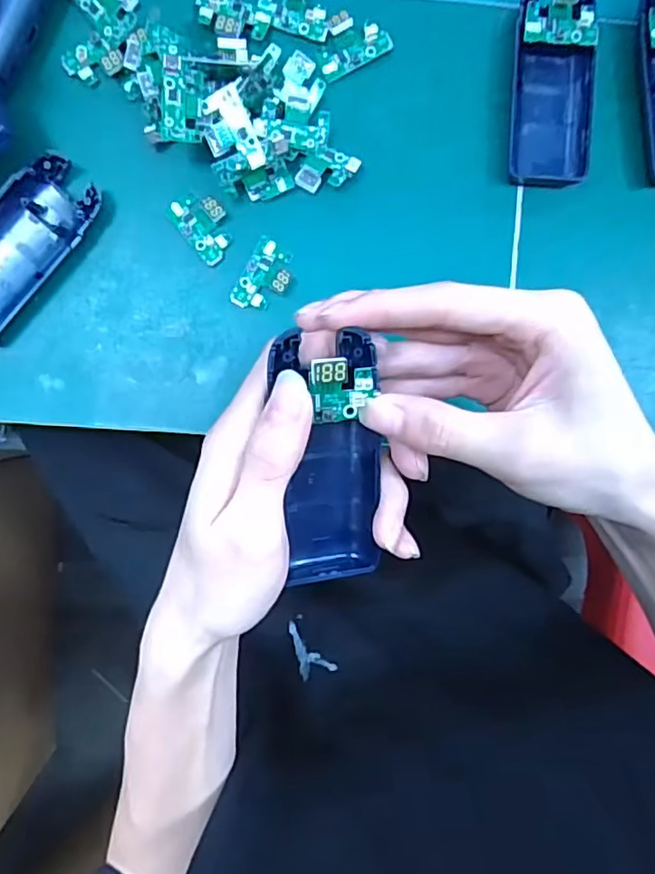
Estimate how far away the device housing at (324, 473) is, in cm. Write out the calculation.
Opposite edges: (296, 329), (318, 582)
Physical span ~ 10.1 cm
Span in pixels = sqrt((318 - 296)**2 + (582 - 329)**2) = 254 px
Focal length ~ 590 px
Depth = focal length * physical span / span in pixels = 590 * 10.1 / 254 = 23.5 cm
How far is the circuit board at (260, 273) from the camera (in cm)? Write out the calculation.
Opposite edges: (275, 241), (238, 307)
Physical span ~ 4.2 cm
Span in pixels = sqrt((275 - 238)**2 + (307 - 241)**2) = 76 px
Depth = focal length * physical span / span in pixels = 590 * 4.2 / 76 = 32.6 cm
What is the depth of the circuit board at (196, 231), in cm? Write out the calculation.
Opposite edges: (172, 201), (222, 261)
Physical span ~ 4.3 cm
Span in pixels = sqrt((222 - 172)**2 + (261 - 201)**2) = 78 px
Depth = focal length * physical span / span in pixels = 590 * 4.3 / 78 = 32.5 cm
